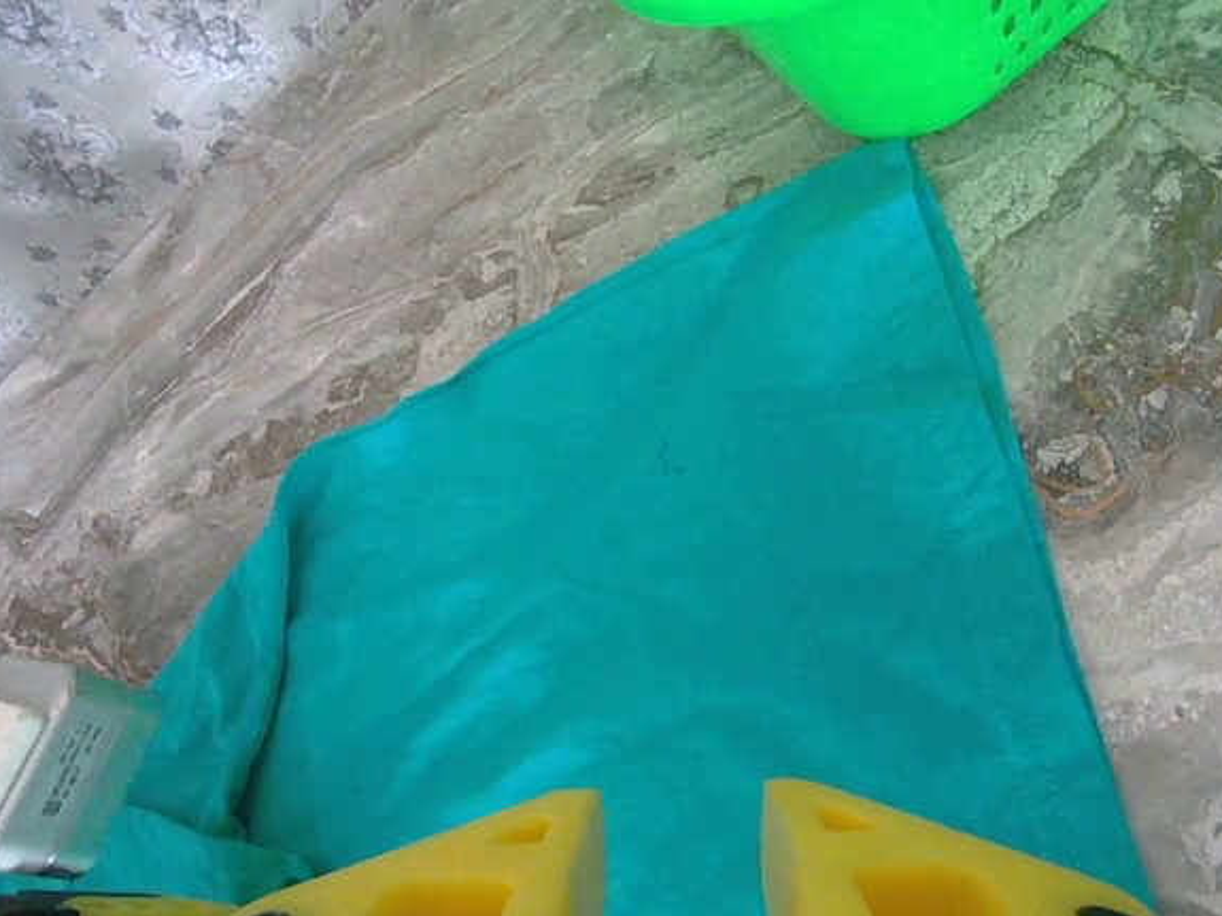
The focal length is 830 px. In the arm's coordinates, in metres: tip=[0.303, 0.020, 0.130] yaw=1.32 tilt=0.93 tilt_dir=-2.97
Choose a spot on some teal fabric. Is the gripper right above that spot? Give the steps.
Teal fabric: at (706, 543)
Going straight down, the gripper lands at: (927, 830)
Offset right in the image ≈ -0.051 m
Offset up in the image ≈ 0.077 m
Image right, in the arm's axes = (cos(yaw), sin(yaw)) = (cos(1.32), sin(1.32)) = (0.248, 0.969)
Image up, in the arm's axes = (-sin(yaw), cos(yaw)) = (-0.969, 0.248)
Move = offset right × image right + offset up × image up = -0.051 × (0.248, 0.969) + 0.077 × (-0.969, 0.248) = (-0.087, -0.030) m
Goal = tip + move = (0.303, 0.020) + (-0.087, -0.030) = (0.216, -0.010) m
Distance to move = √((-0.087)² + (-0.030)²) = 0.092 m
Lined up (within 0.02 m)? 0.092 ≥ 0.02, so no
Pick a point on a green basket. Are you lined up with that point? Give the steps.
Green basket: at (891, 69)
Going straight down, the gripper lands at: (927, 830)
Offset right in the image ≈ 0.025 m, ignoring height (the point only appears left of the landing spot because of the viewpoint)
Offset up in the image ≈ 0.173 m
Image right, in the arm's axes = (cos(yaw), sin(yaw)) = (cos(1.32), sin(1.32)) = (0.248, 0.969)
Image up, in the arm's axes = (-sin(yaw), cos(yaw)) = (-0.969, 0.248)
Move = offset right × image right + offset up × image up = 0.025 × (0.248, 0.969) + 0.173 × (-0.969, 0.248) = (-0.161, 0.067) m
Goal = tip + move = (0.303, 0.020) + (-0.161, 0.067) = (0.142, 0.087) m
Distance to move = √((-0.161)² + 0.067²) = 0.174 m
Lined up (within 0.02 m)? 0.174 ≥ 0.02, so no
